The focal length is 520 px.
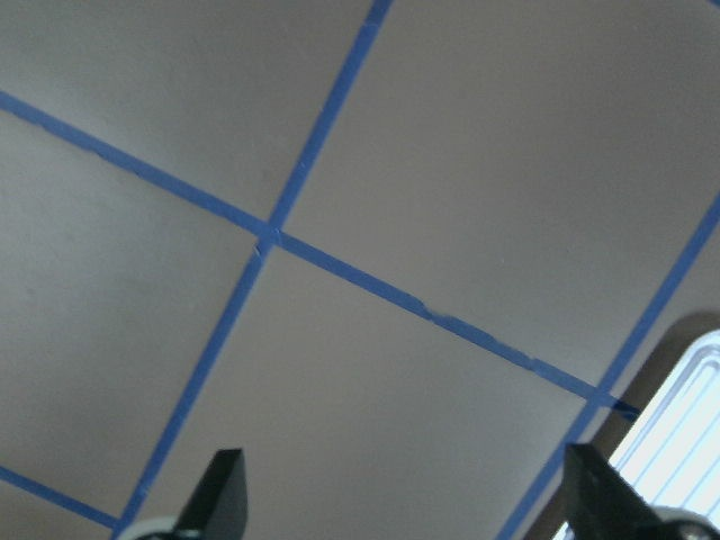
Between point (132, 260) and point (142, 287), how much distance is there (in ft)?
0.060

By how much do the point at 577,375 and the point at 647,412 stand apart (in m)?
0.055

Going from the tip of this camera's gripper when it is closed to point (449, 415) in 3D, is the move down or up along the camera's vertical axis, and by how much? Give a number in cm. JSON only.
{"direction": "down", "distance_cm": 4.1}

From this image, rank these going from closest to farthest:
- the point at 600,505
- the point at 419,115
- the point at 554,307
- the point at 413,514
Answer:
1. the point at 600,505
2. the point at 419,115
3. the point at 554,307
4. the point at 413,514

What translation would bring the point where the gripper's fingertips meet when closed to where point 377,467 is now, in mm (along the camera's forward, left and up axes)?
(199, 3, -79)

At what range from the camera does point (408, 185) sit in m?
0.319

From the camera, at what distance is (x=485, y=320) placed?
336mm

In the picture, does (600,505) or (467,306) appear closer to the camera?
(600,505)

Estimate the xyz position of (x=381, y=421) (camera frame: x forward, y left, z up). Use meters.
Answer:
(0.352, -0.010, -0.105)

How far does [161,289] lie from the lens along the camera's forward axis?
33.5 cm

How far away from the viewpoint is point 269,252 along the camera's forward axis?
32.9cm

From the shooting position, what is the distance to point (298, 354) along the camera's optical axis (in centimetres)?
34.3

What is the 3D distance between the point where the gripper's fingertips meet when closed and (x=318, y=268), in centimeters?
18.6

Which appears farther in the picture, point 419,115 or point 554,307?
point 554,307

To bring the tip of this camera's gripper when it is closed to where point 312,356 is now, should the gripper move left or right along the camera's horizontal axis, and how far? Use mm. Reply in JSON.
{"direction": "left", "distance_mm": 47}

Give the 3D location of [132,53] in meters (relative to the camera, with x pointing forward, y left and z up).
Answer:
(0.306, 0.138, 0.126)

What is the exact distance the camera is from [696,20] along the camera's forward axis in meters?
0.298

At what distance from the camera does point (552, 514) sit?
365 millimetres

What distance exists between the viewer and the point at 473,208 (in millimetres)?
322

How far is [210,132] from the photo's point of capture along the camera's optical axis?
315 mm

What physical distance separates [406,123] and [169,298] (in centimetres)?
18.7

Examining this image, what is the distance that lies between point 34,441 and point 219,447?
130 millimetres

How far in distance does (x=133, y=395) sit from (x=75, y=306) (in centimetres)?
7.0

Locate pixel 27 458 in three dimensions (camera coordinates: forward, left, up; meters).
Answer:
(0.362, 0.238, -0.135)

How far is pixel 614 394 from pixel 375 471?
0.557 ft

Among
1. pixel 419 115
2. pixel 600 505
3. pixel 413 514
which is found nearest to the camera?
pixel 600 505

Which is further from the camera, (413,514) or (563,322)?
(413,514)
